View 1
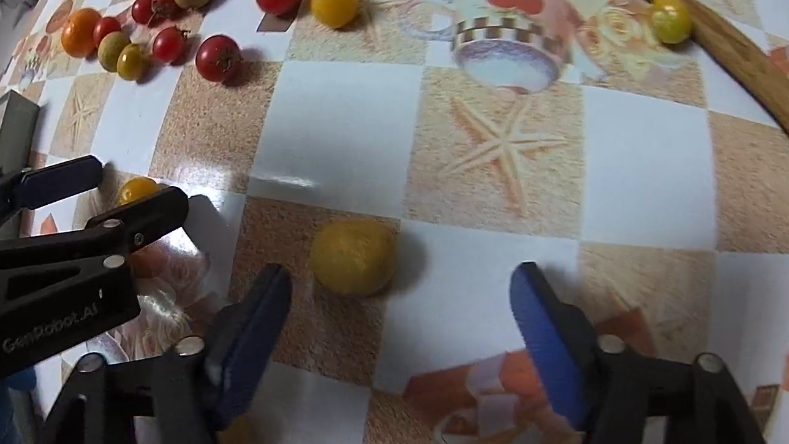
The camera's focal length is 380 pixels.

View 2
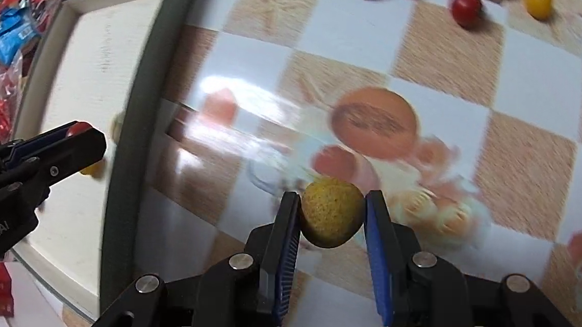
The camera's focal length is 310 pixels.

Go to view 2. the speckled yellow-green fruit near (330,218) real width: 23 mm
